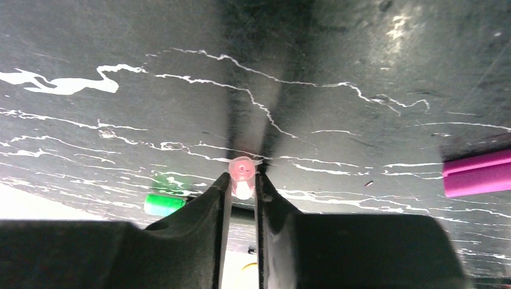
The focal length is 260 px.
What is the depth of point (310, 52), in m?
0.065
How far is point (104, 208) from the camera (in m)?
0.404
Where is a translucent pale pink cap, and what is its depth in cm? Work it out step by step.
Pixel: (241, 168)
Endpoints: (231, 178), (254, 178)
Size in pixels = 254 - 231 = 23 px
Actual size ≈ 1.2 cm
Distance from the camera = focal length · actual size / size in pixels = 260 · 1.2 / 23 = 13.6 cm
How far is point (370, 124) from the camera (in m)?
0.088
